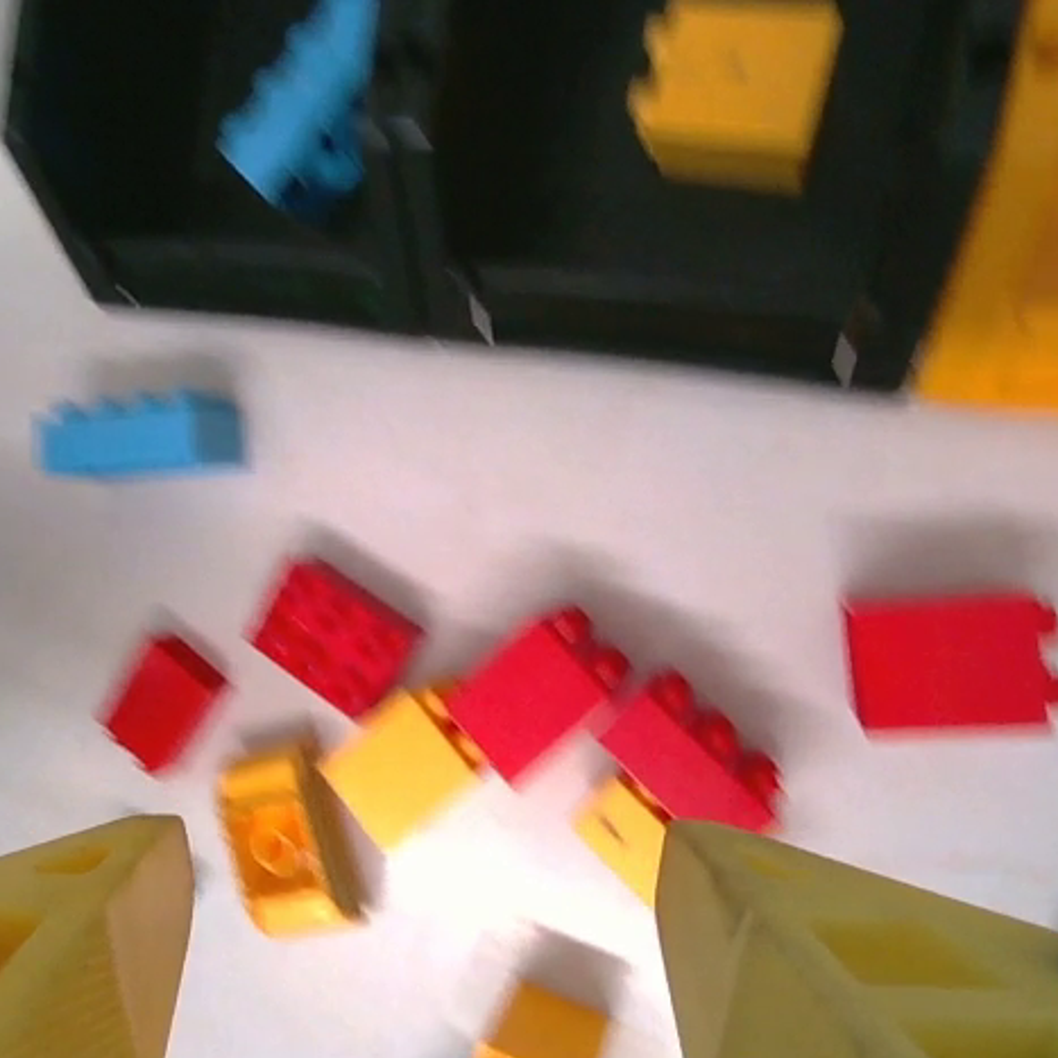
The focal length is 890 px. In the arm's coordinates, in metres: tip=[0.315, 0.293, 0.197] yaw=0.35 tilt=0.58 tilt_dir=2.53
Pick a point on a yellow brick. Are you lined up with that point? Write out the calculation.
Yellow brick: pixel (735, 84)
Where the gripper would land: (629, 669)
Offset right in the image: about 0.028 m
Offset up in the image: about 0.145 m
Image right, in the arm's axes = (cos(yaw), sin(yaw)) = (cos(0.35), sin(0.35)) = (0.939, 0.343)
Image up, in the arm's axes = (-sin(yaw), cos(yaw)) = (-0.343, 0.939)
Move = offset right * image right + offset up * image up = 0.028 * (0.939, 0.343) + 0.145 * (-0.343, 0.939) = (-0.023, 0.146) m
Goal = tip + move = (0.315, 0.293) + (-0.023, 0.146) = (0.292, 0.439) m
Length of the move = sqrt((-0.023)^2 + 0.146^2) = 0.148 m
Lined up (within 0.02 m)? 0.148 >= 0.02, so no
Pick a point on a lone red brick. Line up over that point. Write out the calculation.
Lone red brick: pixel (952, 658)
Where the gripper would land: (629, 669)
Offset right in the image: about 0.075 m
Offset up in the image: about 0.008 m
Image right, in the arm's axes = (cos(yaw), sin(yaw)) = (cos(0.35), sin(0.35)) = (0.939, 0.343)
Image up, in the arm's axes = (-sin(yaw), cos(yaw)) = (-0.343, 0.939)
Move = offset right * image right + offset up * image up = 0.075 * (0.939, 0.343) + 0.008 * (-0.343, 0.939) = (0.068, 0.033) m
Goal = tip + move = (0.315, 0.293) + (0.068, 0.033) = (0.383, 0.326) m
Length of the move = sqrt(0.068^2 + 0.033^2) = 0.076 m
Lined up already (within 0.02 m)? 0.076 >= 0.02, so no
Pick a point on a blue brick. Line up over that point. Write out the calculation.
Blue brick: pixel (300, 103)
Where the gripper would land: (629, 669)
Offset right in the image: about -0.092 m
Offset up in the image: about 0.162 m
Image right, in the arm's axes = (cos(yaw), sin(yaw)) = (cos(0.35), sin(0.35)) = (0.939, 0.343)
Image up, in the arm's axes = (-sin(yaw), cos(yaw)) = (-0.343, 0.939)
Move = offset right * image right + offset up * image up = -0.092 * (0.939, 0.343) + 0.162 * (-0.343, 0.939) = (-0.142, 0.121) m
Goal = tip + move = (0.315, 0.293) + (-0.142, 0.121) = (0.173, 0.414) m
Length of the move = sqrt((-0.142)^2 + 0.121^2) = 0.187 m
Lined up already (within 0.02 m)? 0.187 >= 0.02, so no
